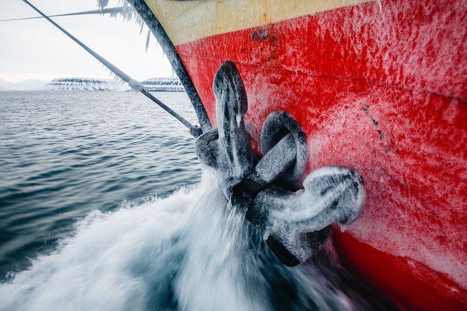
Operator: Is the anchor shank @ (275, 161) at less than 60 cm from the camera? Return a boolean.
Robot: False
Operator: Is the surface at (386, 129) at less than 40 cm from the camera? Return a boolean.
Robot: False
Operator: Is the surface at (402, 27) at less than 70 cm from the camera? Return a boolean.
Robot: False
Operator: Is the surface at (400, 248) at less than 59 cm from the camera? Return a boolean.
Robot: False
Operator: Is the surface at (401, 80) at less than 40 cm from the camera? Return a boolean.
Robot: False
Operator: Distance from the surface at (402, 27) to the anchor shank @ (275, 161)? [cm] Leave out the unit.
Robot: 70.6
